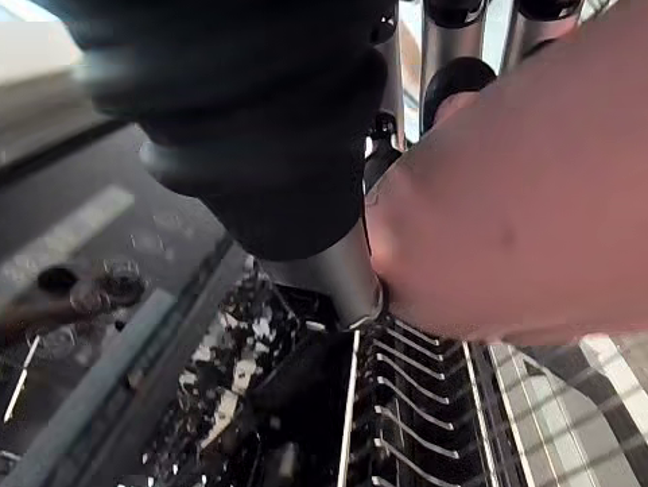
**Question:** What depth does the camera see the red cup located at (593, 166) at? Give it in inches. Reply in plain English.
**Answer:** The camera is separated from the red cup located at (593, 166) by 2.6 inches.

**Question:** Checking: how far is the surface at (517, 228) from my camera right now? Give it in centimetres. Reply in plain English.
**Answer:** The surface at (517, 228) appears at a camera distance of 7.6 centimetres.

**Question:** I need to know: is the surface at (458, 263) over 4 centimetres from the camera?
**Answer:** yep

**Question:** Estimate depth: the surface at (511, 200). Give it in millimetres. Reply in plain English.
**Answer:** From the viewpoint of this photo, the surface at (511, 200) is 77 millimetres away.

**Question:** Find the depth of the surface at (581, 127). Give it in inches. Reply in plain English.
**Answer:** From where the picture was taken, the surface at (581, 127) is about 2.6 inches away.

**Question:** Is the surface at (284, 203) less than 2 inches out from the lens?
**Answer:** nope

